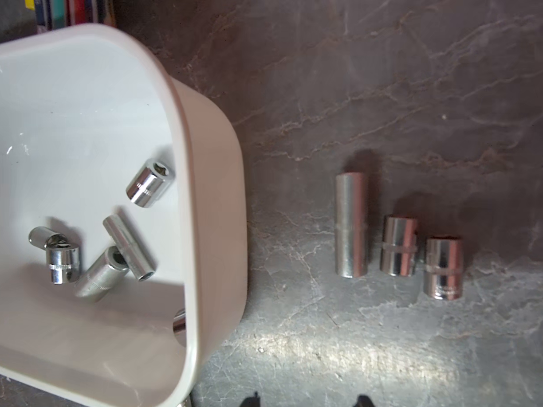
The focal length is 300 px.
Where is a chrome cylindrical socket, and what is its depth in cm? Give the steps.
Position in the image: (445, 255)
Edges: (442, 299), (445, 236)
Size in the image = √((445 − 442)² + (299 − 236)²) = 63 px
Actual size ≈ 2.7 cm
Depth = focal length × actual size / size in the image = 300 × 2.7 / 63 = 12.9 cm
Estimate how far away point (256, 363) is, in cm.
19.6
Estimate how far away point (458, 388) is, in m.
0.154
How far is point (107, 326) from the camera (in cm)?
22.8
